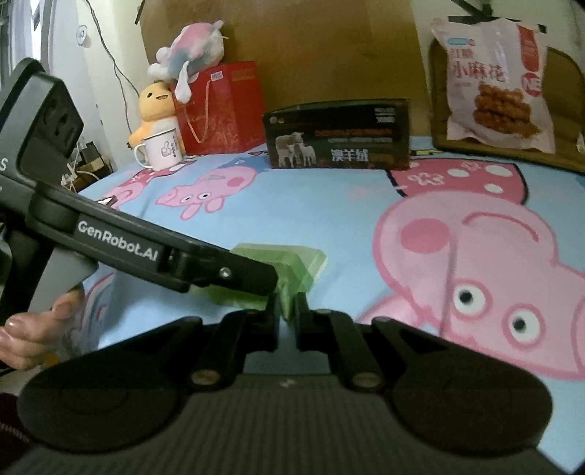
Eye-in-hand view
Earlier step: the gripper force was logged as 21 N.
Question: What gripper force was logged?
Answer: The logged gripper force was 21 N.

Question: what is distance of the red gift bag seen at (219, 110) to the camera
Answer: approximately 518 millimeters

Question: i need the depth for the point at (87, 153)
Answer: approximately 722 millimeters

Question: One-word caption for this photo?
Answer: Gripping

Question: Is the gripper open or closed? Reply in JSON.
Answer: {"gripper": "closed"}

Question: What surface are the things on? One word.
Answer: Table

